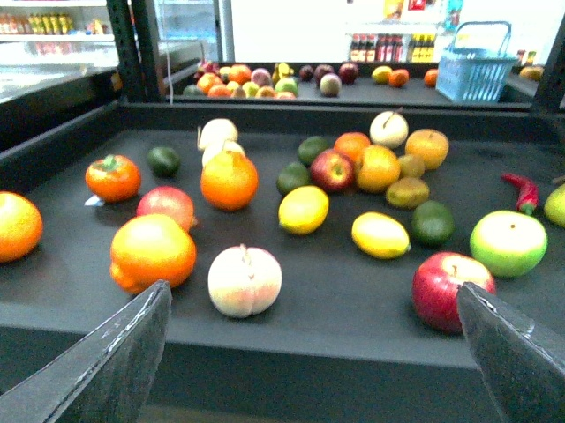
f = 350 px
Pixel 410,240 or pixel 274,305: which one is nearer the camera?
Pixel 274,305.
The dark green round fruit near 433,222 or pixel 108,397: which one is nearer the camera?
Pixel 108,397.
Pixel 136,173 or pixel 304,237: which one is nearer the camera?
Pixel 304,237.
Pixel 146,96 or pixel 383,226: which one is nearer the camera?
Pixel 383,226.
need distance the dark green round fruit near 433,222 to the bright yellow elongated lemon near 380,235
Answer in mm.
Roughly 87mm.
